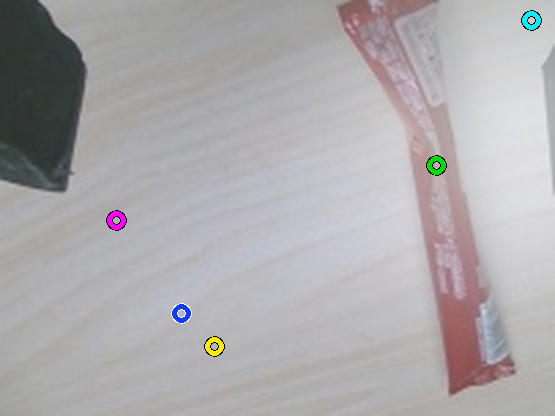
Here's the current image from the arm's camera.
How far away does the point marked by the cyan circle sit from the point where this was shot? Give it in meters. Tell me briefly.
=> 0.162 m, roughly.
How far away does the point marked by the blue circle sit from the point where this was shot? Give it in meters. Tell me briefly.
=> 0.230 m from the camera.
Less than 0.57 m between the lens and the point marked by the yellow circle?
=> yep
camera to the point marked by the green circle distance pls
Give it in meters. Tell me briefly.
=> Somewhere near 0.175 m.
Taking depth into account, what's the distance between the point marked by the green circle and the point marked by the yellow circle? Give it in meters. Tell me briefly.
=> Around 0.114 m, point to point.
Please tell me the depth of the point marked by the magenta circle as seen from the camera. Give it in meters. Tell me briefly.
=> About 0.216 m.
